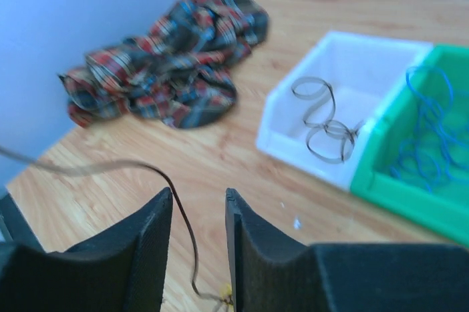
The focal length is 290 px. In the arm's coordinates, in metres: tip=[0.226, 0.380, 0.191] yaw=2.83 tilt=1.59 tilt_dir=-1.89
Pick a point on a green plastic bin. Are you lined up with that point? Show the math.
Green plastic bin: pixel (454, 210)
Where the gripper would land, going straight down: (261, 296)
Gap right in the picture: about 0.171 m
Gap up in the picture: about 0.038 m
Picture right, in the arm's axes = (cos(yaw), sin(yaw)) = (cos(2.83), sin(2.83)) = (-0.952, 0.307)
Picture up, in the arm's axes = (-sin(yaw), cos(yaw)) = (-0.307, -0.952)
Move = gap right * picture right + gap up * picture up = 0.171 * (-0.952, 0.307) + 0.038 * (-0.307, -0.952) = (-0.174, 0.016) m
Target = tip + move = (0.226, 0.380) + (-0.174, 0.016) = (0.052, 0.396) m
Length of the move = sqrt((-0.174)^2 + 0.016^2) = 0.175 m
Lined up (within 0.02 m)? 0.175 >= 0.02, so no
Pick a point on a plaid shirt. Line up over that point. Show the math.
Plaid shirt: pixel (158, 77)
Where the gripper would land, going straight down: (261, 296)
Gap right in the picture: about -0.123 m
Gap up in the picture: about 0.341 m
Picture right, in the arm's axes = (cos(yaw), sin(yaw)) = (cos(2.83), sin(2.83)) = (-0.952, 0.307)
Picture up, in the arm's axes = (-sin(yaw), cos(yaw)) = (-0.307, -0.952)
Move = gap right * picture right + gap up * picture up = -0.123 * (-0.952, 0.307) + 0.341 * (-0.307, -0.952) = (0.012, -0.362) m
Target = tip + move = (0.226, 0.380) + (0.012, -0.362) = (0.238, 0.018) m
Length of the move = sqrt(0.012^2 + (-0.362)^2) = 0.362 m
Lined up to begin with (within 0.02 m)? 0.362 >= 0.02, so no
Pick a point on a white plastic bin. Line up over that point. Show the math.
White plastic bin: pixel (362, 63)
Where the gripper would land, going straight down: (261, 296)
Gap right in the picture: about 0.171 m
Gap up in the picture: about 0.252 m
Picture right, in the arm's axes = (cos(yaw), sin(yaw)) = (cos(2.83), sin(2.83)) = (-0.952, 0.307)
Picture up, in the arm's axes = (-sin(yaw), cos(yaw)) = (-0.307, -0.952)
Move = gap right * picture right + gap up * picture up = 0.171 * (-0.952, 0.307) + 0.252 * (-0.307, -0.952) = (-0.240, -0.187) m
Target = tip + move = (0.226, 0.380) + (-0.240, -0.187) = (-0.014, 0.193) m
Length of the move = sqrt((-0.240)^2 + (-0.187)^2) = 0.304 m
Lined up to begin with (within 0.02 m)? 0.304 >= 0.02, so no
